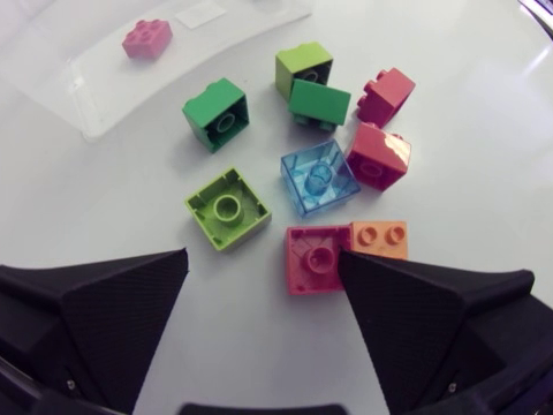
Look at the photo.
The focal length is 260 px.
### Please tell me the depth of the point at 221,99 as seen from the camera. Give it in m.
Around 0.129 meters.

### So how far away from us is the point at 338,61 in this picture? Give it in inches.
Around 7.0 inches.

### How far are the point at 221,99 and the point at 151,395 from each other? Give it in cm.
Roughly 18.3 centimeters.

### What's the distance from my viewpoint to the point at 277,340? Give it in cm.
It's roughly 13.0 centimeters from the lens.

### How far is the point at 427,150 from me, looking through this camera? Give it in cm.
15.9 centimeters, roughly.

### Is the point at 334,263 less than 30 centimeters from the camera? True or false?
true

